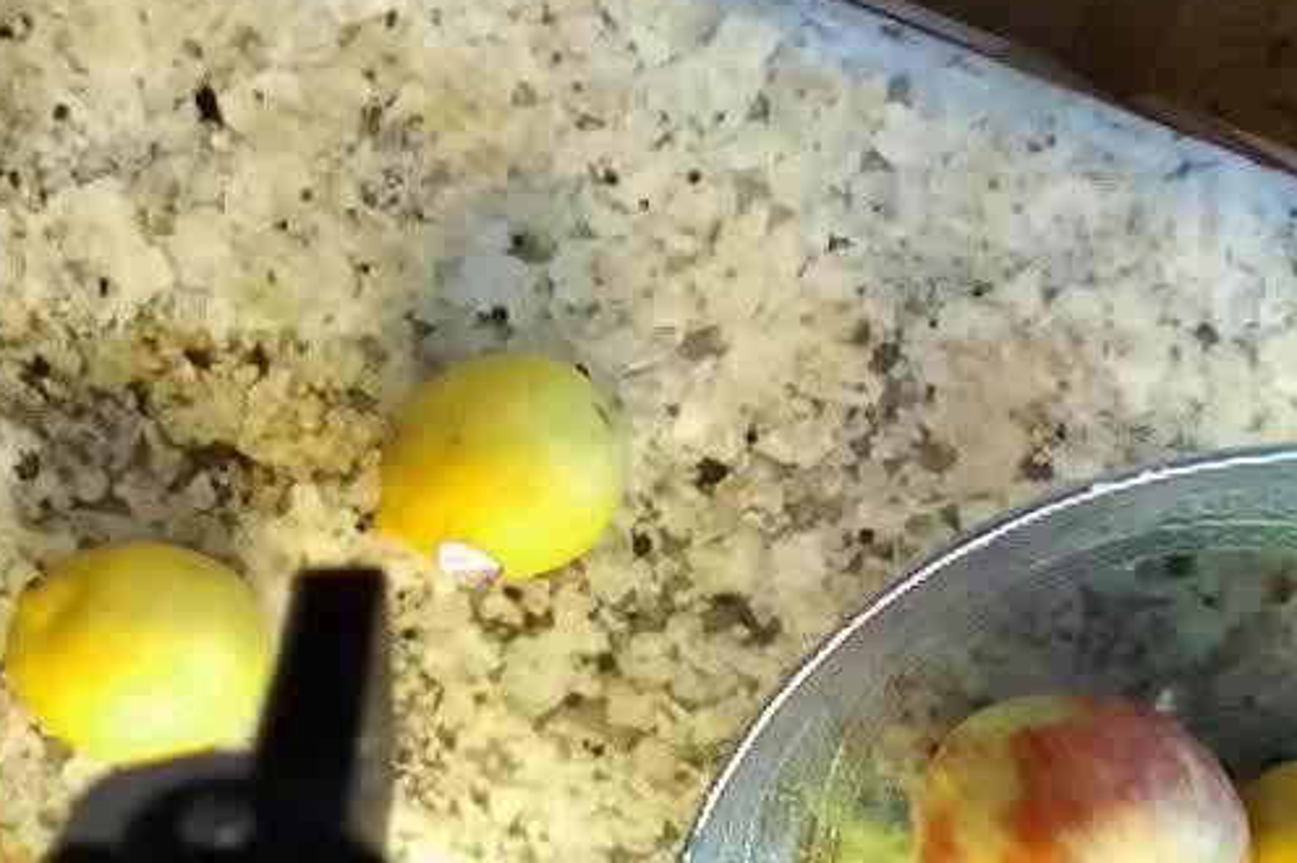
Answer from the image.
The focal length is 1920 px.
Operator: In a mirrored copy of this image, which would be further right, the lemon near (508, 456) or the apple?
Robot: the lemon
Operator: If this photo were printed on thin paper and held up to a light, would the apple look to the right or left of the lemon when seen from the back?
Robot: left
